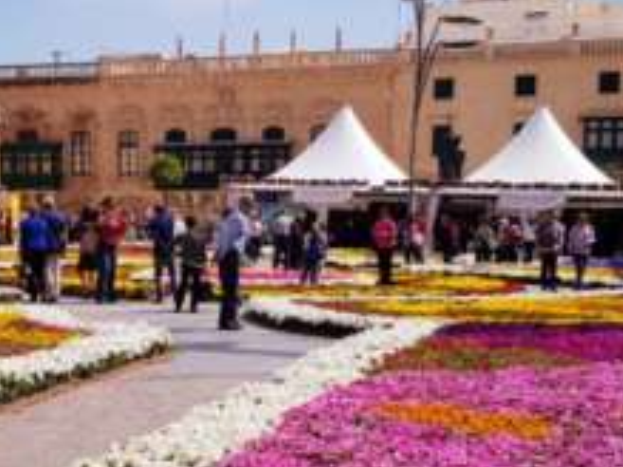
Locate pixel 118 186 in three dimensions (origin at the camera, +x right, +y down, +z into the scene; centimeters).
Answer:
(-1240, -301, 6330)

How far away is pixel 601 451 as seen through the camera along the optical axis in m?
7.35

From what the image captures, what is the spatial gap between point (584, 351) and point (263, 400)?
4.93 m

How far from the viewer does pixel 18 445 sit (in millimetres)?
7825

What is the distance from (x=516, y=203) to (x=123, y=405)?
27252 millimetres

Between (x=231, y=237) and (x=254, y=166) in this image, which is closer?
(x=231, y=237)

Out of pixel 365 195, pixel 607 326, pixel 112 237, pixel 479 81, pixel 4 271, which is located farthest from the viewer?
pixel 479 81

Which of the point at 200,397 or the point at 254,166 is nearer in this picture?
the point at 200,397

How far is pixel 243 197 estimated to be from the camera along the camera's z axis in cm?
3516

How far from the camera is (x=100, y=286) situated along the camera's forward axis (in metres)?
18.3

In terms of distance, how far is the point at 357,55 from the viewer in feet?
197

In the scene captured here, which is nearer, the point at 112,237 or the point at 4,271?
the point at 112,237

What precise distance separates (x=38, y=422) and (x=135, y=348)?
10.4 ft

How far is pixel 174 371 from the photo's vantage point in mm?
11428

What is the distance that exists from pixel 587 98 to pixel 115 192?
28085 millimetres

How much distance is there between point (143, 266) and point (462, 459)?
65.0ft

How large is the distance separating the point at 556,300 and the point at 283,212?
16794 mm

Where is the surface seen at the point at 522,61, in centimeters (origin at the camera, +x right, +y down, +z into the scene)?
(1124, -949, 5786)

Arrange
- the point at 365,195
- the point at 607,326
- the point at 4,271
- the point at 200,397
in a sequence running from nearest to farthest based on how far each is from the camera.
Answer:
the point at 200,397 → the point at 607,326 → the point at 4,271 → the point at 365,195

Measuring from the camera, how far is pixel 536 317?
16.0 metres

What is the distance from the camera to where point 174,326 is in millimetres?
15450

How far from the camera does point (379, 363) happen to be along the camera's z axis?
430 inches

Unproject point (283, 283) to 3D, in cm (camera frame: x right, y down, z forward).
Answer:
(-66, 108, 2208)
